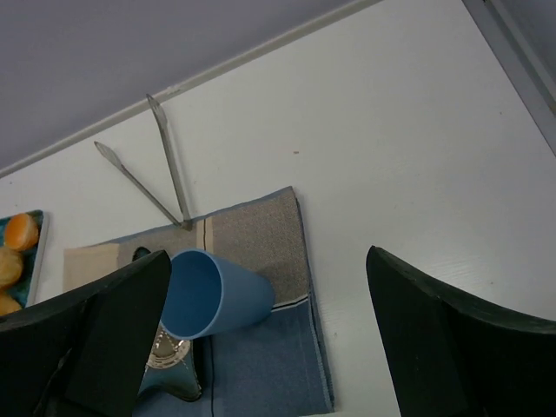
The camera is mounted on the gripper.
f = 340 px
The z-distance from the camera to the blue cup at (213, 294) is 40.2 cm.
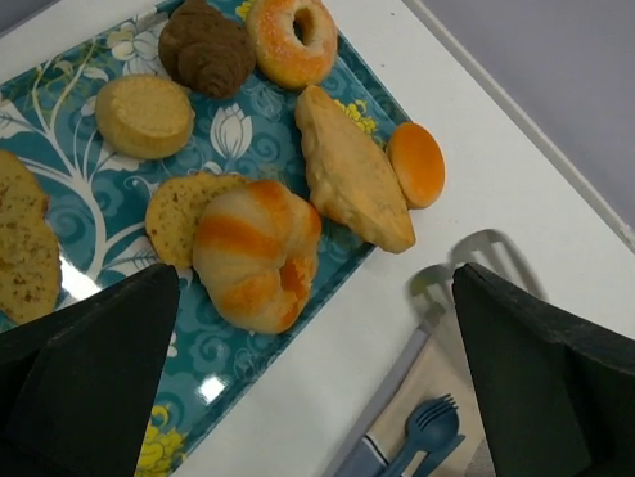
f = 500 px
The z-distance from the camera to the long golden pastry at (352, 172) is 39.1 cm.
